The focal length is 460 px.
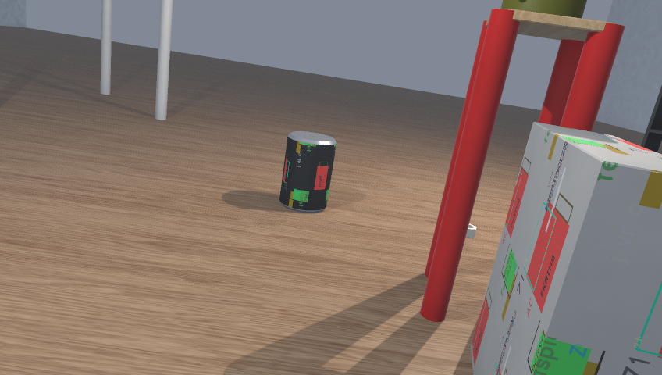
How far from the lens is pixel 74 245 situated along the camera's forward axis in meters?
0.49

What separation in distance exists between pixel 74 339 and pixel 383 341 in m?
0.25

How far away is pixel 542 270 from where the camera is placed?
0.26 m

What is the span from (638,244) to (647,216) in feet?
0.04

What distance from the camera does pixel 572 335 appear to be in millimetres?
226

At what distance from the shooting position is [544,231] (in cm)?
26.8

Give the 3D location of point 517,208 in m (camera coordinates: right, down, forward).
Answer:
(0.141, 0.016, 0.351)

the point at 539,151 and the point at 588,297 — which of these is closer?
the point at 588,297

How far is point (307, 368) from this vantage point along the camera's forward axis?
1.171 ft

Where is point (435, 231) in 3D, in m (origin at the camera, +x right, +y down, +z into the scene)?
(0.120, 0.051, 0.532)

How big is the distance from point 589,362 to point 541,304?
34 mm

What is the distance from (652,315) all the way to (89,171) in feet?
2.40

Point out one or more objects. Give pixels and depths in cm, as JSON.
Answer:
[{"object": "can", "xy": [307, 171], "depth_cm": 67.1}]

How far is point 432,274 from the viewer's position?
17.55 inches

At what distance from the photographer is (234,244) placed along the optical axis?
0.55m

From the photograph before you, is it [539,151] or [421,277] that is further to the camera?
[421,277]

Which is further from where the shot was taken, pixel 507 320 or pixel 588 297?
pixel 507 320

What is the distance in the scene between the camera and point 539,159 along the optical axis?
31.5 centimetres
